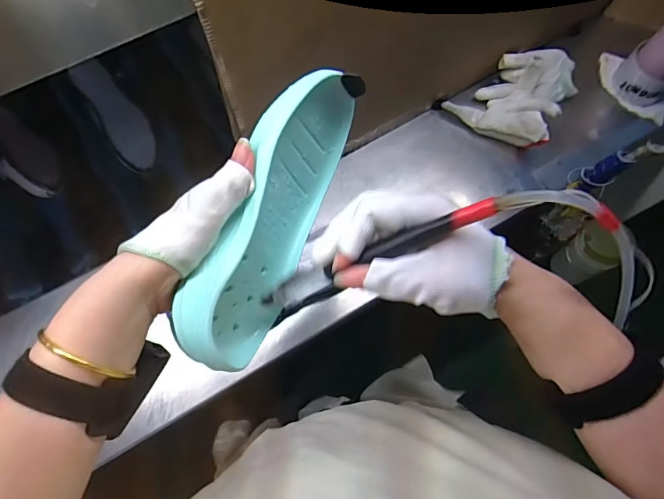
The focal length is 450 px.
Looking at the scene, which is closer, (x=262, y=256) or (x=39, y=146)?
(x=262, y=256)

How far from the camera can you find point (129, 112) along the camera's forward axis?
2.286 ft

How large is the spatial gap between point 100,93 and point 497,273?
0.653m

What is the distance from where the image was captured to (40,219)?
0.705 m

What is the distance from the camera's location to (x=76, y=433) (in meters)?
0.258

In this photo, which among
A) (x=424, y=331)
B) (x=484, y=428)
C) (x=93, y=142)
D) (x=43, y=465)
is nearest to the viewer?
(x=43, y=465)

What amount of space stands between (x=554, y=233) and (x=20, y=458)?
70.7 centimetres

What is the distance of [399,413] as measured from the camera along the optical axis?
33.0 centimetres

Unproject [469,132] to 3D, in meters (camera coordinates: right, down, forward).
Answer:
(0.212, -0.179, 0.686)

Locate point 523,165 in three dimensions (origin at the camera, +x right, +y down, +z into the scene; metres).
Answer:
(0.294, -0.129, 0.684)

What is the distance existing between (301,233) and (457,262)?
0.137 metres

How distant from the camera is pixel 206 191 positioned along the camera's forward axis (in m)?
0.290

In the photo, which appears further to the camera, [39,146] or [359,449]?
[39,146]

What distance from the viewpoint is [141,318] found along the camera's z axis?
284 millimetres

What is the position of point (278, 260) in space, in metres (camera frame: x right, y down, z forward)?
(-0.041, 0.009, 0.343)

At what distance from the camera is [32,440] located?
244 mm

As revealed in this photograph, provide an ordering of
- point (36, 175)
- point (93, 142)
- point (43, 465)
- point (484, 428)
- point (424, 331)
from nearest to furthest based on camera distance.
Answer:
point (43, 465) < point (484, 428) < point (36, 175) < point (93, 142) < point (424, 331)

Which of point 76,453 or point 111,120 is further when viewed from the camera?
point 111,120

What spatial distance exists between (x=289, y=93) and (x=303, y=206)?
3.63 inches

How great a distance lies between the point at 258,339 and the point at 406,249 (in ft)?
0.428

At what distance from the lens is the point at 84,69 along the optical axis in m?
0.652

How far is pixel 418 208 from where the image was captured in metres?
0.272
